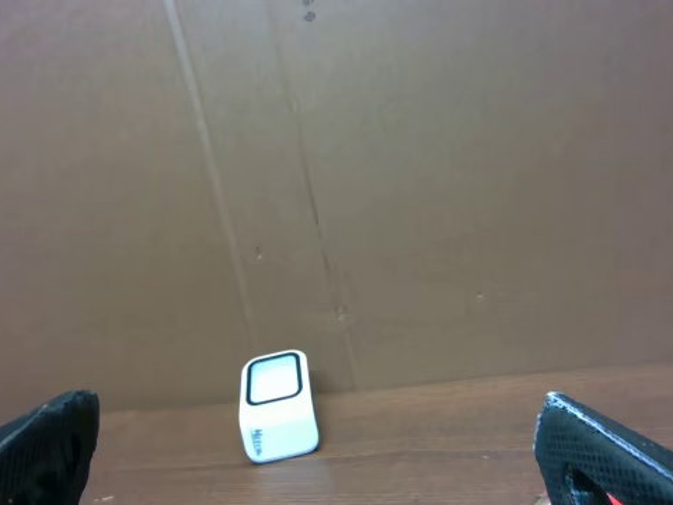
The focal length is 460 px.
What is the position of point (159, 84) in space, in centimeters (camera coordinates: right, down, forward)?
(-26.4, -25.0, 66.1)

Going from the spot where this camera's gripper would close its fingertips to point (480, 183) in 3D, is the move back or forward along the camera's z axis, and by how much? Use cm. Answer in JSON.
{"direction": "forward", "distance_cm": 49.2}

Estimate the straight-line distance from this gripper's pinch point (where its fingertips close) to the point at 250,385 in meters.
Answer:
0.522

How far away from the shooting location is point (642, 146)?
0.536 m

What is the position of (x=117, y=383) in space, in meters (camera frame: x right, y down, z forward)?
(-0.400, 0.239, 0.806)

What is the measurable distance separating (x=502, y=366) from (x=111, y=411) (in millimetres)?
686

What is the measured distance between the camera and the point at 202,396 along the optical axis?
76.3 centimetres

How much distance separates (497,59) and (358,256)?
0.302m

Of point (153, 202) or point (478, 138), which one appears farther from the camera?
point (153, 202)

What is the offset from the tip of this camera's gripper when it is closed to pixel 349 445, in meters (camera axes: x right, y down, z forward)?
(0.020, 0.196, 0.449)

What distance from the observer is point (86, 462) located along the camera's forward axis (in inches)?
3.54

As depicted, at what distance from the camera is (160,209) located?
706 mm

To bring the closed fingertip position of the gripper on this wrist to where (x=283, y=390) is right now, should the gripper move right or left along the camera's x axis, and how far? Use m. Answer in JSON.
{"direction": "left", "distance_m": 0.061}

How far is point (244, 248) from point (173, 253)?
12.7 centimetres

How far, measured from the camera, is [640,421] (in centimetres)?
47.3

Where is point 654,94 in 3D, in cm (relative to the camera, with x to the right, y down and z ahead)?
(35.5, -17.7, 52.1)

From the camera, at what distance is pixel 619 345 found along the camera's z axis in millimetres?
589

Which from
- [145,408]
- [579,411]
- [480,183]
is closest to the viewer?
[579,411]

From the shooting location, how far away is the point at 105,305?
775 millimetres

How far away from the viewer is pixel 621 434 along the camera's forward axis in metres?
0.075

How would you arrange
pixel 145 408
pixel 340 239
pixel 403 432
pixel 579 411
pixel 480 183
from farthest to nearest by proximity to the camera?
1. pixel 145 408
2. pixel 340 239
3. pixel 480 183
4. pixel 403 432
5. pixel 579 411

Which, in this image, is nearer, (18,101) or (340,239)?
(340,239)

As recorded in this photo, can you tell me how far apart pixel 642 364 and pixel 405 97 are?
445mm

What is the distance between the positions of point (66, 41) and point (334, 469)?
73.0 centimetres

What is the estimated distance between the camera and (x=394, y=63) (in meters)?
0.579

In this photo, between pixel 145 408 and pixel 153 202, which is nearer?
pixel 153 202

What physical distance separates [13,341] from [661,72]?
1.111 metres
